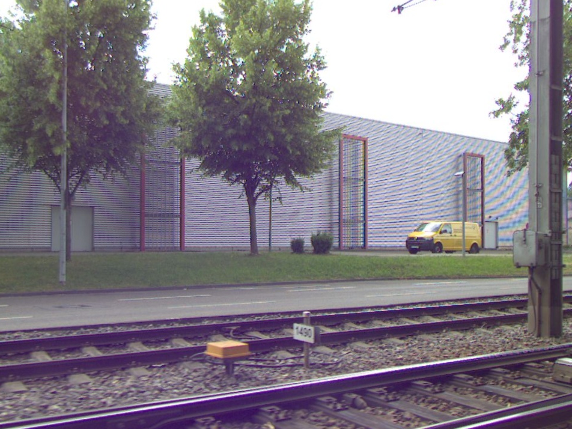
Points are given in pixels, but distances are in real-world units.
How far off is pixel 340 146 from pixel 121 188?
669 inches

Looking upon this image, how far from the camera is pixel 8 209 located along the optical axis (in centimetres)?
2655

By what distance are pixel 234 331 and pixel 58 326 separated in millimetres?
2551

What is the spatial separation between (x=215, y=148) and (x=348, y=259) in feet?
27.4

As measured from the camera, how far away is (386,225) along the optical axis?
45073mm

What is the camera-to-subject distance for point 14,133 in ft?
60.3

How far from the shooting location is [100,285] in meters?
18.6

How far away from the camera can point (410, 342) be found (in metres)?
7.85

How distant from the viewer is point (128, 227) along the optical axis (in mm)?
30879

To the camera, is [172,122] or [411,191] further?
[411,191]

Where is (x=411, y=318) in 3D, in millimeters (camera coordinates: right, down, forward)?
(1846, 1498, 9214)

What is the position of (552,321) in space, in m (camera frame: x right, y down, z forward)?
(3.92, 1.54, 9.49)

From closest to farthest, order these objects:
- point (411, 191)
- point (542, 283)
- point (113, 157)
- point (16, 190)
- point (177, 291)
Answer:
point (542, 283), point (177, 291), point (113, 157), point (16, 190), point (411, 191)

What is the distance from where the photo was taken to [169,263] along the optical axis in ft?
74.0

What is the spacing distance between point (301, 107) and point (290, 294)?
12.7 m

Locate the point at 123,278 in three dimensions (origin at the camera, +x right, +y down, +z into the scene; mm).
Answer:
(-5533, 2084, 19530)

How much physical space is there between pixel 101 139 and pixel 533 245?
50.5 ft

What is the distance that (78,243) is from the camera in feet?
95.4

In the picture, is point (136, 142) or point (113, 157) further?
point (136, 142)

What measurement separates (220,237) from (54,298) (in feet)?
67.9

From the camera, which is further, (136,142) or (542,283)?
(136,142)

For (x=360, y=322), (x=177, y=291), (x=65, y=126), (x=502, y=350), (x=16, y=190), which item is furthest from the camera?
(x=16, y=190)

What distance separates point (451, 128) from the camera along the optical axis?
166ft
